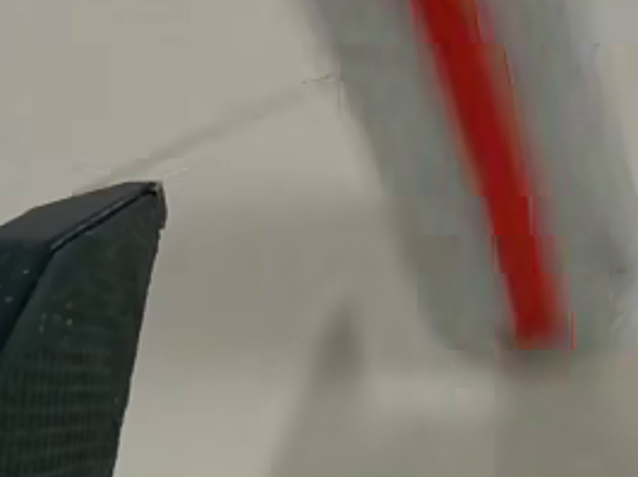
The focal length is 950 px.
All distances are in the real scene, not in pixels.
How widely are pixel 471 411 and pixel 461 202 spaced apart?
0.043 meters

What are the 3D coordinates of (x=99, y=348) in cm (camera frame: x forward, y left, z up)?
(8.5, 1.9, -0.9)

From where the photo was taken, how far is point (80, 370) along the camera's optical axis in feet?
0.265

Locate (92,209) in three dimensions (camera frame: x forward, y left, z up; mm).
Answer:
(90, 21, 3)

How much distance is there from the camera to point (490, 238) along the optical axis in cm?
15.5

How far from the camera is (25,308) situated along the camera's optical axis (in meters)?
0.071

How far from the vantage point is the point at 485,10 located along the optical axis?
0.125 m

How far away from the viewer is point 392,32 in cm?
13.2

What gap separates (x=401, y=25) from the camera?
13.0 centimetres

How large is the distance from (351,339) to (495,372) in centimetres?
3.2

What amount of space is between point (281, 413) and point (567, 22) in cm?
9.5

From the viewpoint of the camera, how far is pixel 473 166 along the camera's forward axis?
5.68 inches

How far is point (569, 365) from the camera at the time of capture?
0.562ft

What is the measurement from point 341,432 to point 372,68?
7.4 centimetres

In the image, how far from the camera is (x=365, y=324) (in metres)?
0.195

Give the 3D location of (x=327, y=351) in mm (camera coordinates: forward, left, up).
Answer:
(194, -2, -23)
